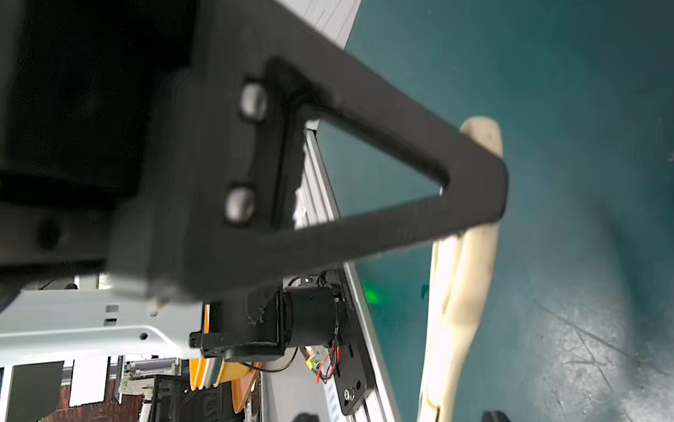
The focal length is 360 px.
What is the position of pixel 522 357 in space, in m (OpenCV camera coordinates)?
(0.110, 0.080, 0.197)

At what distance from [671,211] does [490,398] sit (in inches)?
5.53

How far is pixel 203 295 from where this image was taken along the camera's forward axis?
0.244 ft

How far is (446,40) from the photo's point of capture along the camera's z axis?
0.307m

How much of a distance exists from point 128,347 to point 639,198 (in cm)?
34.6

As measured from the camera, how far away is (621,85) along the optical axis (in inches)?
6.73

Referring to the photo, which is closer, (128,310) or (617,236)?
(617,236)

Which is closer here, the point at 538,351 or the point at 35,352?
the point at 538,351

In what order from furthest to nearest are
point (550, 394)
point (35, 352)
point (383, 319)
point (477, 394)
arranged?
point (383, 319) → point (35, 352) → point (477, 394) → point (550, 394)

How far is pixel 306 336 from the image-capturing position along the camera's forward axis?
1.250 ft

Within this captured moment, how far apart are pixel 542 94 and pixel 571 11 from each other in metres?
0.045

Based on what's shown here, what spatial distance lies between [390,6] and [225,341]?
36.0cm

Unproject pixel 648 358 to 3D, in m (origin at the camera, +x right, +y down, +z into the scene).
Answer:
(0.139, 0.061, 0.141)

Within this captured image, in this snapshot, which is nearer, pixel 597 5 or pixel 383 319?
pixel 597 5

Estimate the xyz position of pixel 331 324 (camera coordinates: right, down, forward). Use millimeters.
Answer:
(-3, 117, 395)

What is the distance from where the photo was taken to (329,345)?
403mm

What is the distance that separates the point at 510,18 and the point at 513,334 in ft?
0.656

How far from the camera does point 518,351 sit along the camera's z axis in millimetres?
199

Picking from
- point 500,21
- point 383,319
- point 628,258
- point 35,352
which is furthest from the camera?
point 383,319

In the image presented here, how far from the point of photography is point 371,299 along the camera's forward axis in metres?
0.374

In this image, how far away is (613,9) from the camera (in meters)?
0.181

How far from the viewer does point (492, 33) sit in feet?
0.853

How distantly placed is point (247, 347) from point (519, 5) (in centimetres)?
33.3
